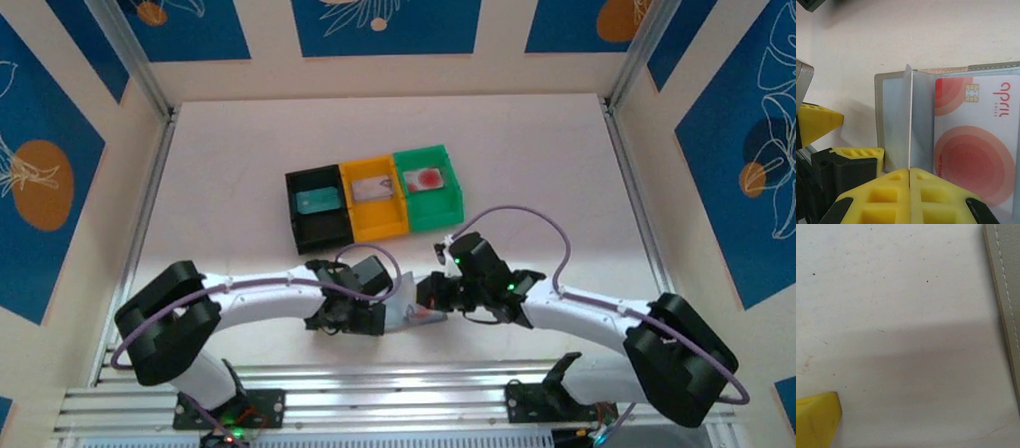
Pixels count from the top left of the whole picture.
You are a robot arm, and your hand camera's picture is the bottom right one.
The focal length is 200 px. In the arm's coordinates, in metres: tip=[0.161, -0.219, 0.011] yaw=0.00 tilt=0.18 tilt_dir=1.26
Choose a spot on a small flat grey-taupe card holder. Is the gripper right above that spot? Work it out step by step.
Small flat grey-taupe card holder: pixel (1014, 316)
Going straight down, the gripper lands at: (937, 400)
Error right in the picture ≈ 0.030 m
Error up in the picture ≈ 0.041 m
Picture right, in the arm's axes = (cos(yaw), sin(yaw)) = (cos(0.00), sin(0.00)) = (1.000, 0.000)
Picture up, in the arm's axes = (-sin(yaw), cos(yaw)) = (0.000, 1.000)
Move = error right × picture right + error up × picture up = 0.030 × (1.000, 0.000) + 0.041 × (0.000, 1.000) = (0.030, 0.041) m
Target = tip + move = (0.161, -0.219) + (0.030, 0.041) = (0.191, -0.178) m
Distance to move = √(0.030² + 0.041²) = 0.051 m
Lined up (within 0.02 m)? 0.051 ≥ 0.02, so no
